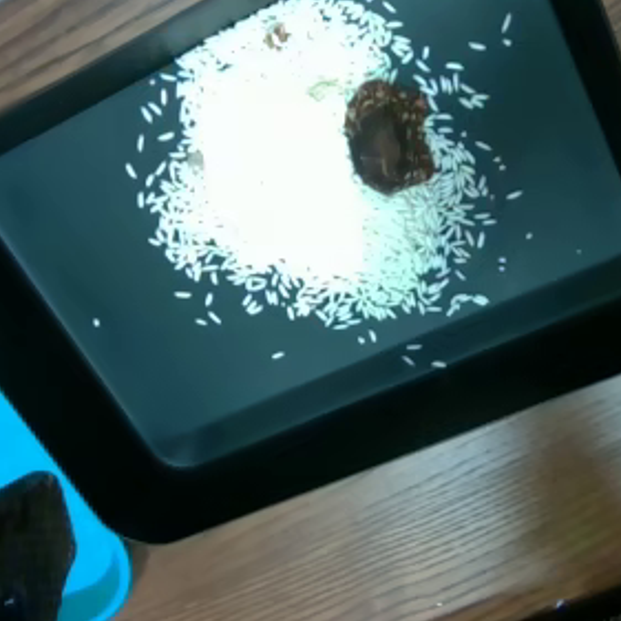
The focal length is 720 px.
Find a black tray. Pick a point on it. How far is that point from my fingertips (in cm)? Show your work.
Where the fingertips would meet: pixel (407, 514), depth ≈ 9.5 cm
Black tray: pixel (191, 429), depth ≈ 34.1 cm
Forward = object depth - fingertip depth = 34.1 - 9.5 = 24.6 cm
Right of the fingertips ≈ -10.4 cm
Down from the fingertips ≈ 5.0 cm
Distance = √(forward² + right² + down²) = √(24.6² + (-10.4)² + 5.0²) = 27.2 cm
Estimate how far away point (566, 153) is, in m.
0.286
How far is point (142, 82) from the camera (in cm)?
28.4
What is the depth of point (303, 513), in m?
0.359
